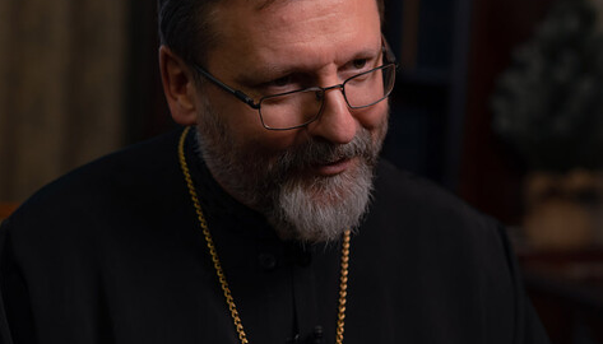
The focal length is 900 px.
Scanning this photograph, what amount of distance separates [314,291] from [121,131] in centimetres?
299

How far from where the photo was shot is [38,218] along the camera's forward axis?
1578 millimetres

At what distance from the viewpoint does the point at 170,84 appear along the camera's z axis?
1.61 metres

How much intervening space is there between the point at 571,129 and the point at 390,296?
4.97 ft

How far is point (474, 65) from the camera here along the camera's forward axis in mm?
3120

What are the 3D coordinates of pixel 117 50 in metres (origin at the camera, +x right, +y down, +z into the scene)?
(-0.87, -0.58, 4.32)

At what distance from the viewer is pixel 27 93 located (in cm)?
418

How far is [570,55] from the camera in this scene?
2978 millimetres

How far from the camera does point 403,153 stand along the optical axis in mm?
3561

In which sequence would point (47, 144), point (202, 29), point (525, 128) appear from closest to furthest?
point (202, 29) → point (525, 128) → point (47, 144)

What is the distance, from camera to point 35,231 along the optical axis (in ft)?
5.12

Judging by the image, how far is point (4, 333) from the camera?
1.43 m

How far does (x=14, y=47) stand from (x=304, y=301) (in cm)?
293

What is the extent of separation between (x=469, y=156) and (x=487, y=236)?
138 cm

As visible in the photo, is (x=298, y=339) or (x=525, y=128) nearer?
(x=298, y=339)

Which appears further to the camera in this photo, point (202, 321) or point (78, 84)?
point (78, 84)

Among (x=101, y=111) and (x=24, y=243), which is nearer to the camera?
(x=24, y=243)

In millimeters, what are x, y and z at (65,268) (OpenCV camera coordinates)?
(-395, 161, 1533)

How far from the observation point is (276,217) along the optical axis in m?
1.54

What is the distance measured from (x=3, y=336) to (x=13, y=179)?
2.93 meters

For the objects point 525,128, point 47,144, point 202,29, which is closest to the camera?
point 202,29

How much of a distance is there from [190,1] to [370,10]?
0.97ft

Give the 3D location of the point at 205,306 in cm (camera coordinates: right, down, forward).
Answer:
(-16, 23, 156)
